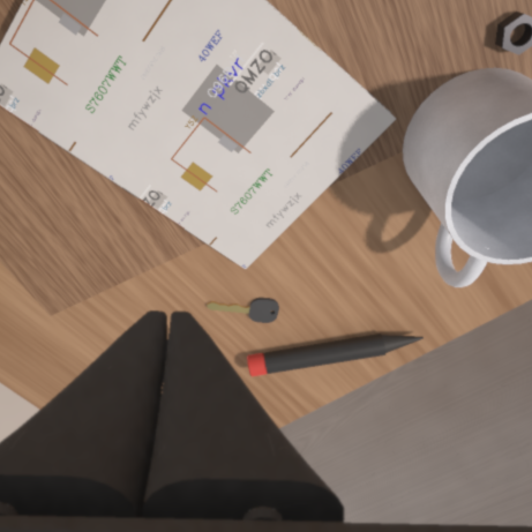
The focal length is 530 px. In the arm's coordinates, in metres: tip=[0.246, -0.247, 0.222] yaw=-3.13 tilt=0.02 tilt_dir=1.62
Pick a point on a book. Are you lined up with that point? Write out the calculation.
Book: at (186, 99)
Spot straight below the gripper: (199, 78)
Gap right in the picture ≈ -0.008 m
Gap up in the picture ≈ -0.013 m
Picture right, in the arm's axes = (cos(yaw), sin(yaw)) = (cos(-3.13), sin(-3.13)) = (-1.000, -0.012)
Picture up, in the arm's axes = (-sin(yaw), cos(yaw)) = (0.012, -1.000)
Move = gap right × picture right + gap up × picture up = -0.008 × (-1.000, -0.012) + (-0.013) × (0.012, -1.000) = (0.008, 0.013) m
Goal = tip + move = (0.246, -0.247) + (0.008, 0.013) = (0.254, -0.234) m
Length of the move = √(0.008² + 0.013²) = 0.015 m
Lined up (within 0.02 m)? 0.015 < 0.02, so yes
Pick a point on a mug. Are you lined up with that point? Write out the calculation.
Mug: at (504, 179)
Spot straight below the gripper: (199, 78)
Gap right in the picture ≈ 0.204 m
Gap up in the picture ≈ -0.063 m
Picture right, in the arm's axes = (cos(yaw), sin(yaw)) = (cos(-3.13), sin(-3.13)) = (-1.000, -0.012)
Picture up, in the arm's axes = (-sin(yaw), cos(yaw)) = (0.012, -1.000)
Move = gap right × picture right + gap up × picture up = 0.204 × (-1.000, -0.012) + (-0.063) × (0.012, -1.000) = (-0.205, 0.061) m
Goal = tip + move = (0.246, -0.247) + (-0.205, 0.061) = (0.041, -0.186) m
Length of the move = √((-0.205)² + 0.061²) = 0.214 m
Lined up (within 0.02 m)? 0.214 ≥ 0.02, so no
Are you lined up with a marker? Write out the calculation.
Marker: at (327, 353)
Spot straight below the gripper: (199, 78)
Gap right in the picture ≈ 0.105 m
Gap up in the picture ≈ -0.214 m
Picture right, in the arm's axes = (cos(yaw), sin(yaw)) = (cos(-3.13), sin(-3.13)) = (-1.000, -0.012)
Picture up, in the arm's axes = (-sin(yaw), cos(yaw)) = (0.012, -1.000)
Move = gap right × picture right + gap up × picture up = 0.105 × (-1.000, -0.012) + (-0.214) × (0.012, -1.000) = (-0.108, 0.213) m
Goal = tip + move = (0.246, -0.247) + (-0.108, 0.213) = (0.138, -0.034) m
Length of the move = √((-0.108)² + 0.213²) = 0.239 m
Lined up (within 0.02 m)? 0.239 ≥ 0.02, so no
